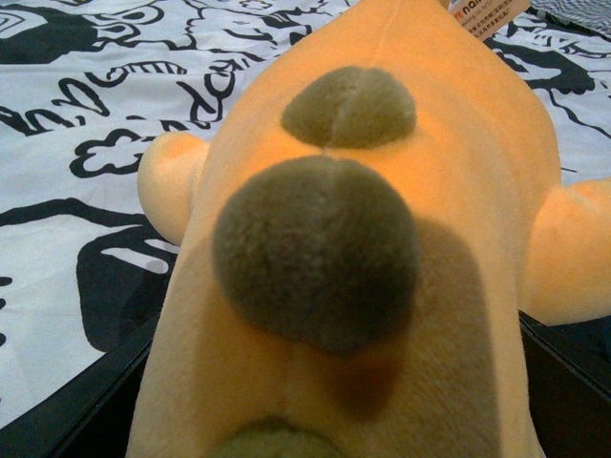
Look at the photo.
What's the straight-line gap from fingertip to the plush near [329, 420]?
Options: 43 millimetres | 79 millimetres | 145 millimetres
43 millimetres
